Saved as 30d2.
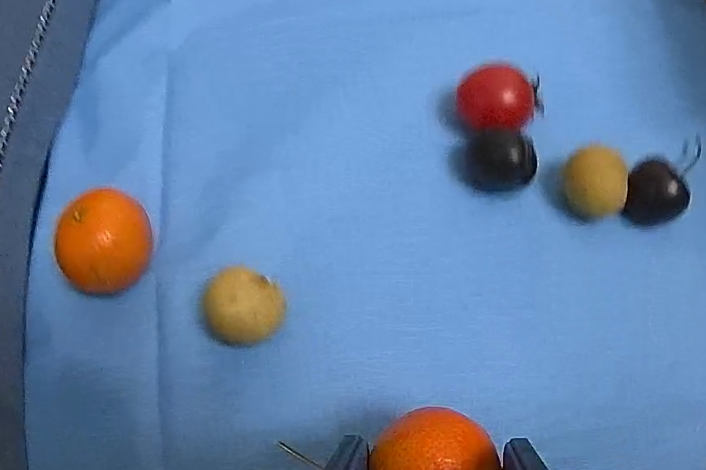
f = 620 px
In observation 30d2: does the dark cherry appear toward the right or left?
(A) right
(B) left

A

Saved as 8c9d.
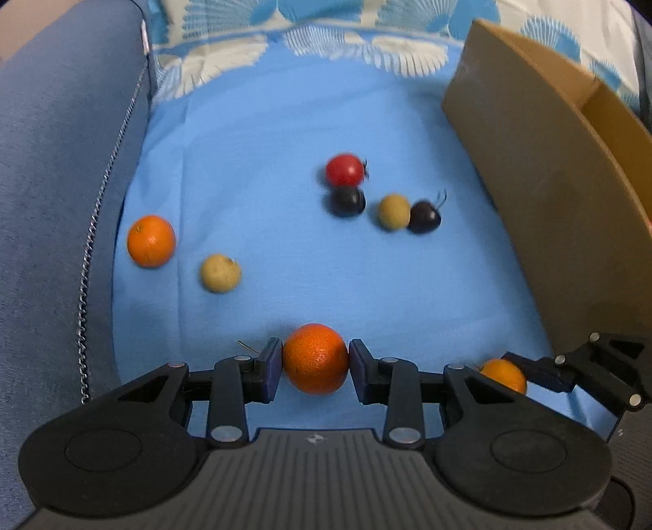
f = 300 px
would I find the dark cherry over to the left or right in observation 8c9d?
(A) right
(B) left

A

